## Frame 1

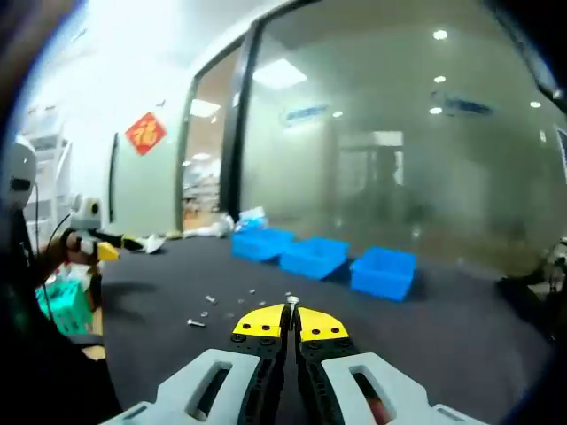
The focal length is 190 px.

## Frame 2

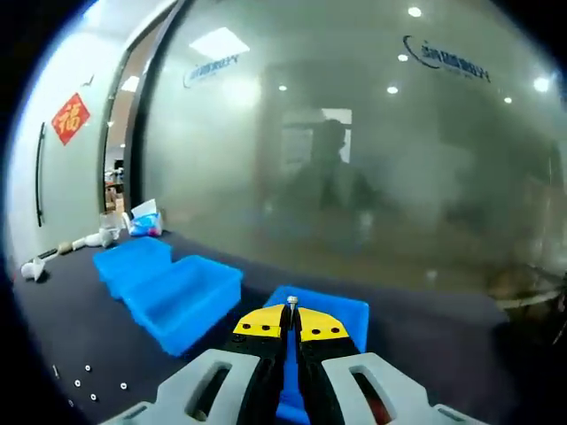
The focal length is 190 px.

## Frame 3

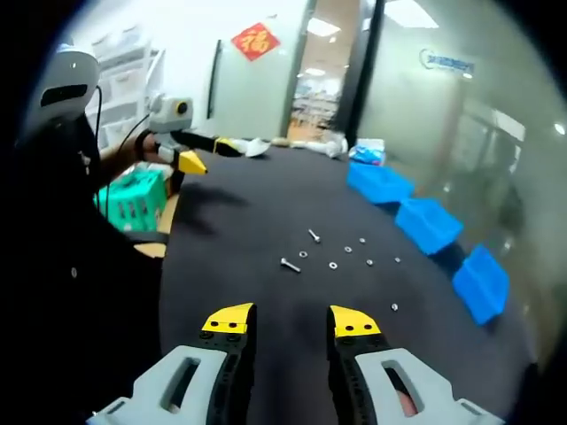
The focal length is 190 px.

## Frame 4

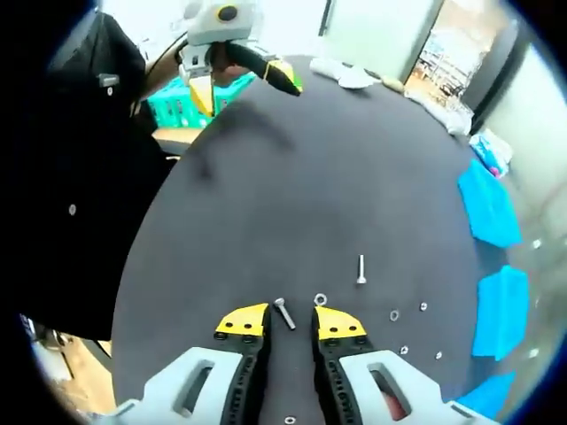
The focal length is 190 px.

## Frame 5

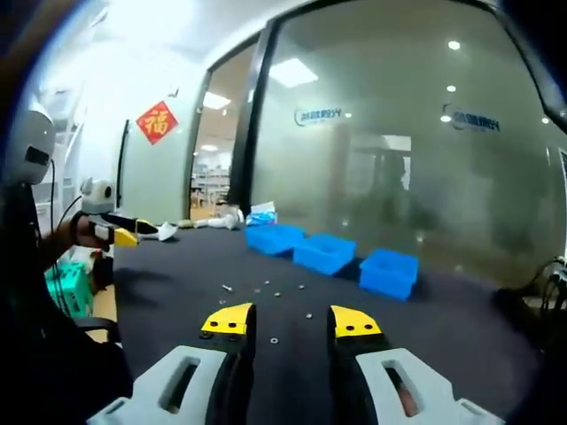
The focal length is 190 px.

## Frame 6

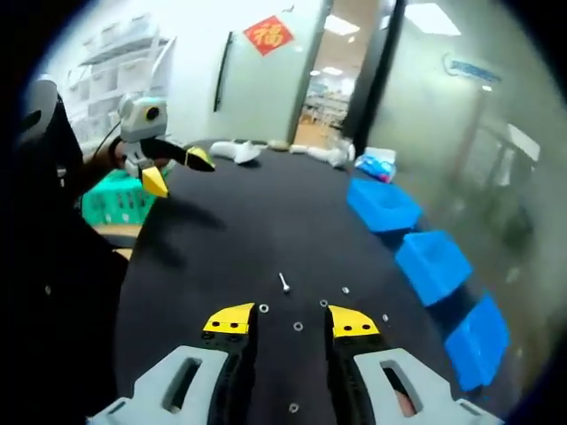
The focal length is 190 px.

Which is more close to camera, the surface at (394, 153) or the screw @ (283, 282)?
the screw @ (283, 282)
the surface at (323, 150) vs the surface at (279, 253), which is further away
the surface at (323, 150)
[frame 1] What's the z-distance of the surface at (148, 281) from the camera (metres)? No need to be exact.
0.29 meters
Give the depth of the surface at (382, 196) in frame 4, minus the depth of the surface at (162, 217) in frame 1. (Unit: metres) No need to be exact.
-1.29 meters
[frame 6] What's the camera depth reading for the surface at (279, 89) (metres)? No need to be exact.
1.35 meters
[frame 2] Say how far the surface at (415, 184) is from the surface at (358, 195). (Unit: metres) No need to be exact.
0.12 meters
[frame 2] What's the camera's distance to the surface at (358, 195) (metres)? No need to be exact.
0.33 meters
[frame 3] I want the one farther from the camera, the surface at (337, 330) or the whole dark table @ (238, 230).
the whole dark table @ (238, 230)
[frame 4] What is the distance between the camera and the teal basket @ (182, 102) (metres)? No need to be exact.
1.02 meters
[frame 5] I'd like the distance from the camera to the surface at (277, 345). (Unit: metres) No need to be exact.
0.19 meters
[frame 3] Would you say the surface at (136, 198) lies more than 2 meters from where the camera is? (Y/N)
N
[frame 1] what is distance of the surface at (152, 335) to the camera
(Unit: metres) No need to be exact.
0.16 meters
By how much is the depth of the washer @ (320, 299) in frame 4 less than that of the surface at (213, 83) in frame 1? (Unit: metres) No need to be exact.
1.16 meters
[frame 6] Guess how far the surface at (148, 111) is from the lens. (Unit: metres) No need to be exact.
0.18 meters
